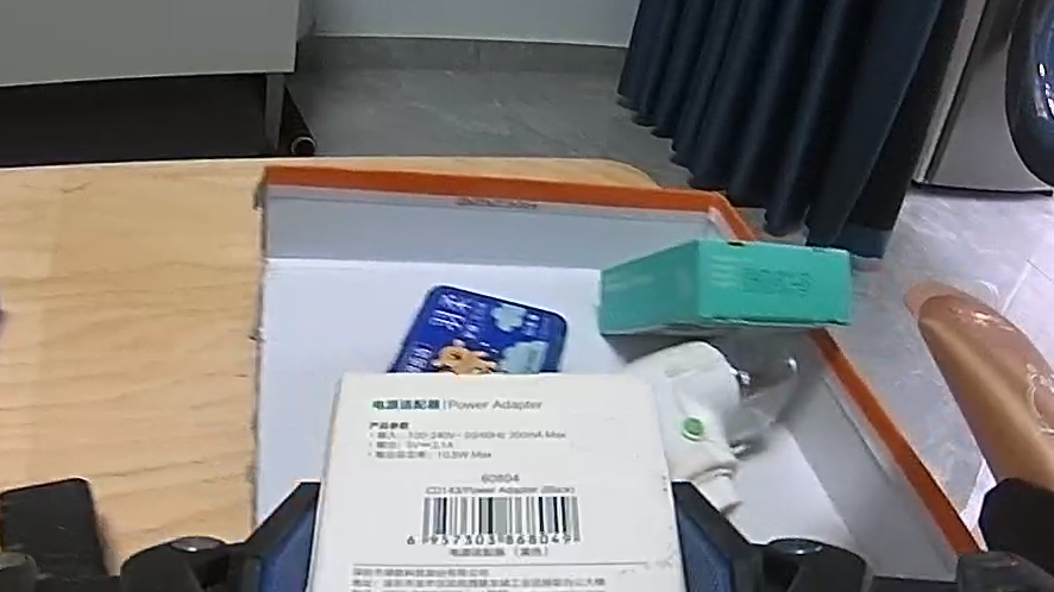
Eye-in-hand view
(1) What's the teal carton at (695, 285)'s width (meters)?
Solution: 0.031 meters
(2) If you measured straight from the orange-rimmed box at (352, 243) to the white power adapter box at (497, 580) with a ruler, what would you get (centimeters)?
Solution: 31.0 centimeters
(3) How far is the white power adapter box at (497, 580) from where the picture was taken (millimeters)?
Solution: 126 millimeters
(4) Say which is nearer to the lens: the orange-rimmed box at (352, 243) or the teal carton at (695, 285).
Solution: the teal carton
